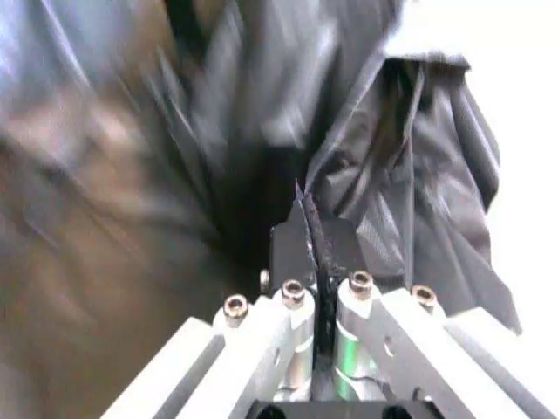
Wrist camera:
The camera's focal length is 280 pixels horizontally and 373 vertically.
<question>In the actual world, the spot at column 542, row 107 is how far from the spot at column 540, row 53 (millimetres)?</question>
<answer>33 millimetres</answer>
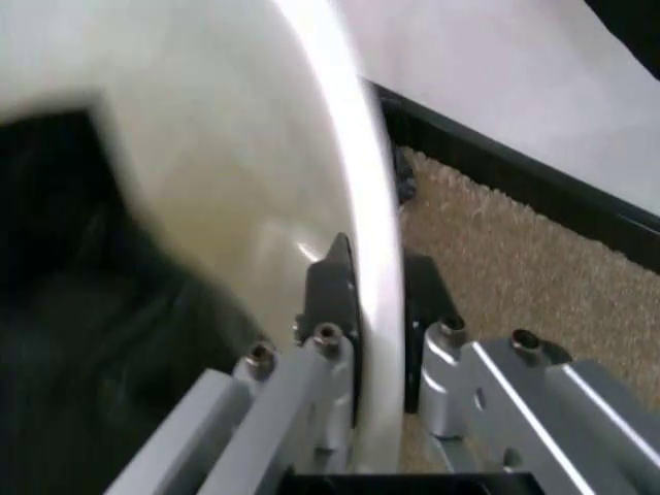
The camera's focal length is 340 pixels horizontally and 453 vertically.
<question>In the actual world, the spot at column 486, row 120 is how far from the spot at column 456, row 129 (millimetres)?</question>
<answer>29 millimetres</answer>
